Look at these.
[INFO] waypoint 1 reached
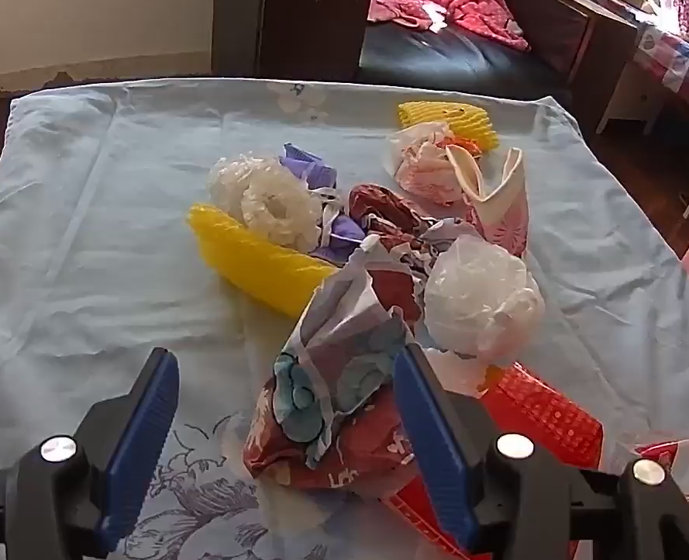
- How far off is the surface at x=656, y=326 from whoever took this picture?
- In this image, the depth of the surface at x=656, y=326 is roughly 11.2 inches.
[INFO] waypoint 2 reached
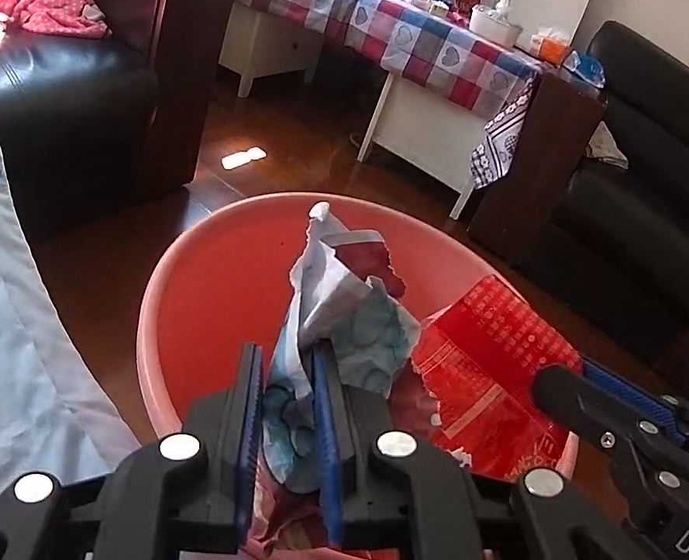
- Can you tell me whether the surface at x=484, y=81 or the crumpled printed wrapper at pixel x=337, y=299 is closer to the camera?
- Between the surface at x=484, y=81 and the crumpled printed wrapper at pixel x=337, y=299, the one closer to the camera is the crumpled printed wrapper at pixel x=337, y=299.
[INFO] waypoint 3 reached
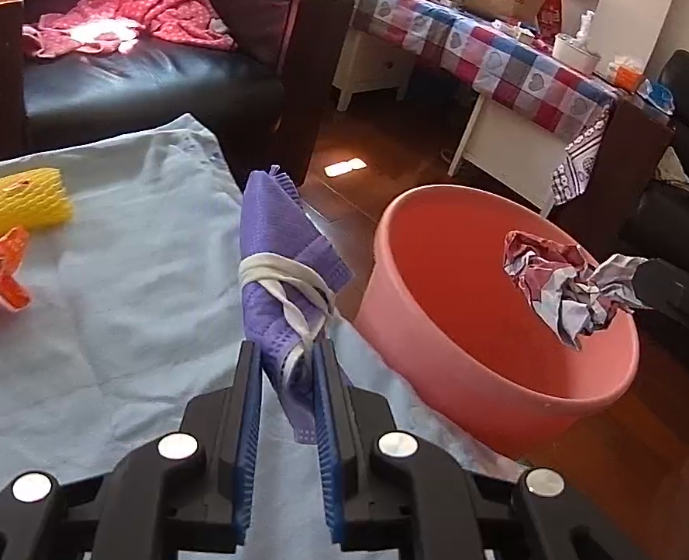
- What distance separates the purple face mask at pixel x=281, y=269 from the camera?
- The camera sees the purple face mask at pixel x=281, y=269 at a depth of 5.5 inches.
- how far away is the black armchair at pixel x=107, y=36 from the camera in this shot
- The distance between the lens and the black armchair at pixel x=107, y=36 is 32.4 inches.
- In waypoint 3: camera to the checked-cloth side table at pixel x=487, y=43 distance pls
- The checked-cloth side table at pixel x=487, y=43 lies at roughly 51.3 inches from the camera.
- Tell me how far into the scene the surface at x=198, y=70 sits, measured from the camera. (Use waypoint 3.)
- The estimated depth of the surface at x=198, y=70 from the camera is 34.0 inches.
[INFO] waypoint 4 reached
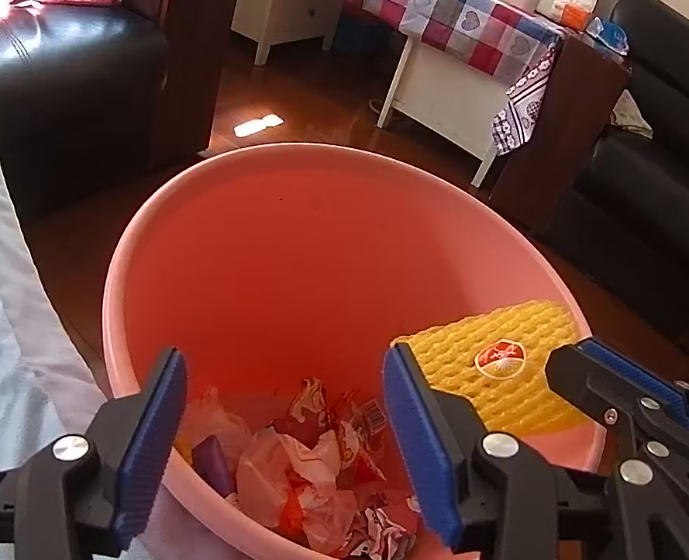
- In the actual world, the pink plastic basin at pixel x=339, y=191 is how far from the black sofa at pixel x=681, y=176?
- Going straight from the pink plastic basin at pixel x=339, y=191 to the black sofa at pixel x=681, y=176 covers 49.4 inches.
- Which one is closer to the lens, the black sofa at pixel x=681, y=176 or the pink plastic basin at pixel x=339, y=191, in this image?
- In the comparison between the black sofa at pixel x=681, y=176 and the pink plastic basin at pixel x=339, y=191, the closer to the camera is the pink plastic basin.
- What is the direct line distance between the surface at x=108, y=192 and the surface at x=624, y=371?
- The actual distance between the surface at x=108, y=192 and the surface at x=624, y=371 is close to 38.3 inches.
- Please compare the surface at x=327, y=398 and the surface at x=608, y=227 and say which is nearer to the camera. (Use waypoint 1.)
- Measured from the camera, the closer of the surface at x=327, y=398 and the surface at x=608, y=227 is the surface at x=327, y=398.
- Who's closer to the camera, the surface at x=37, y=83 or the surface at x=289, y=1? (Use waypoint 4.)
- For the surface at x=37, y=83 versus the surface at x=289, y=1, closer to the camera is the surface at x=37, y=83.
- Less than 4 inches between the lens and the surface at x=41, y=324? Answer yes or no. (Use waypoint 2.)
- no
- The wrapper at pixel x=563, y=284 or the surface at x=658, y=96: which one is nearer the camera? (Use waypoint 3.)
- From the camera's viewpoint, the closer of the wrapper at pixel x=563, y=284 and the surface at x=658, y=96 is the wrapper at pixel x=563, y=284.
